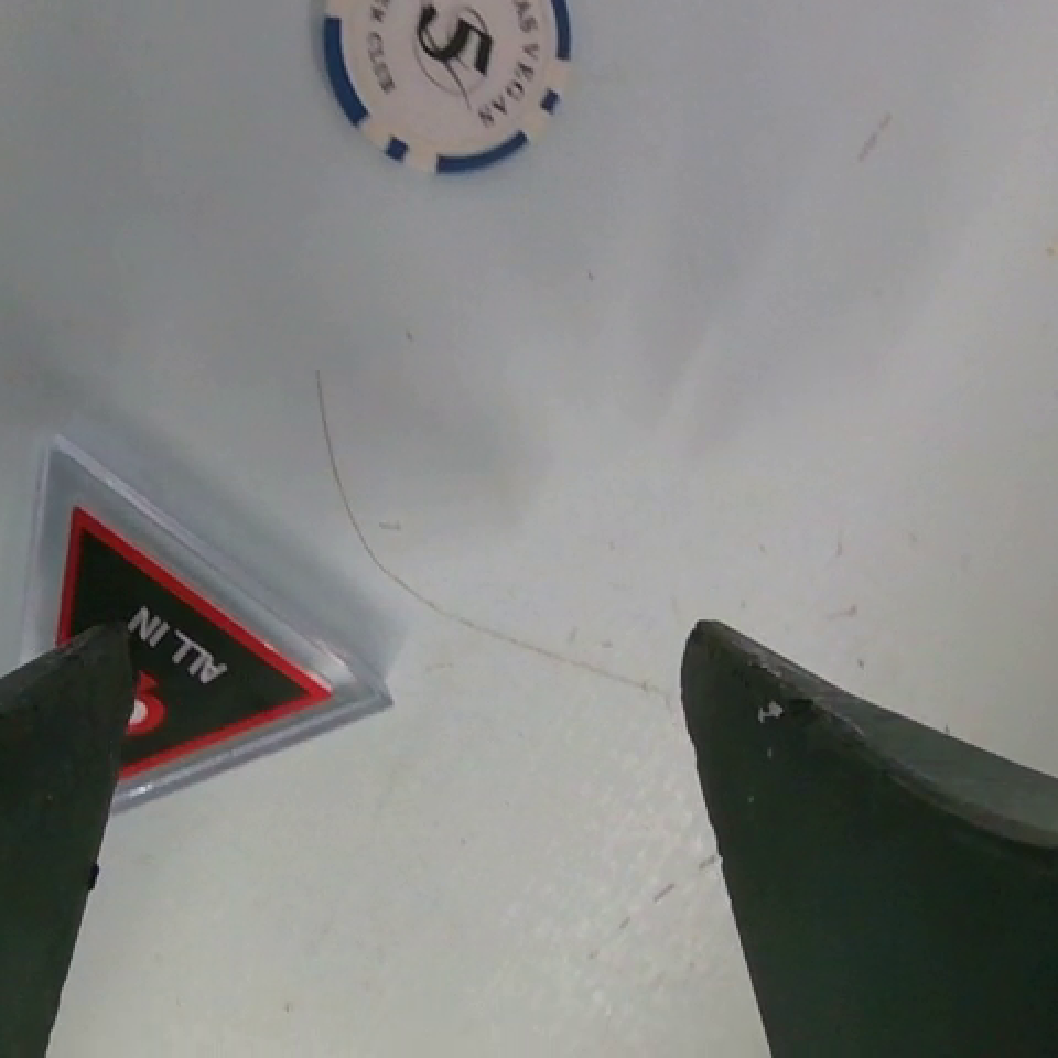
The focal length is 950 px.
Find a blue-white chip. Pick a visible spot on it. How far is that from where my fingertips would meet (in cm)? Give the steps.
Where the fingertips would meet: at (402, 652), depth ≈ 14.9 cm
Blue-white chip: at (441, 80), depth ≈ 15.1 cm
Ahead = object depth - fingertip depth = 15.1 - 14.9 = 0.2 cm
Right of the fingertips ≈ 0.6 cm
Down from the fingertips ≈ -9.1 cm
Total distance = √(ahead² + right² + down²) = √(0.2² + 0.6² + (-9.1)²) = 9.1 cm
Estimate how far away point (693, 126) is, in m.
0.16
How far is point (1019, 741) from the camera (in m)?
0.20
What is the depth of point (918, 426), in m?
0.18
